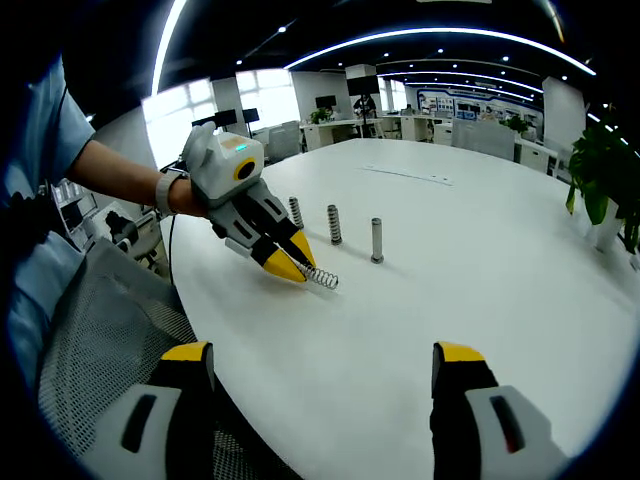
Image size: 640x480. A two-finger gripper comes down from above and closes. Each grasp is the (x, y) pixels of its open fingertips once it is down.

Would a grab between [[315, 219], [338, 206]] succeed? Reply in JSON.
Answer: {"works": false, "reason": "misses"}

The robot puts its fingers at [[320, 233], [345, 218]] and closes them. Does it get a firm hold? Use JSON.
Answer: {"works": true}

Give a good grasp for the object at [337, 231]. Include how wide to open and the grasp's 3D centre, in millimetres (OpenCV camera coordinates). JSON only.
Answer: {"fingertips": [[322, 227], [346, 224]], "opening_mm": 36, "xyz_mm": [15, -29, 301]}

